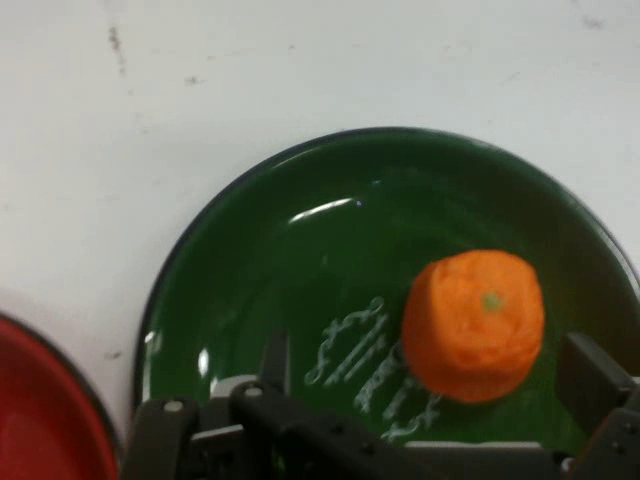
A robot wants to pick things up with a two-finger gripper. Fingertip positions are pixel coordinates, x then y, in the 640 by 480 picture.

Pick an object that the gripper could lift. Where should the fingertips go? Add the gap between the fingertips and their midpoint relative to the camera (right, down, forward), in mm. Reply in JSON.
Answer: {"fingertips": [[387, 282], [553, 385]], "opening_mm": 82, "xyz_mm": [65, 41, 269]}

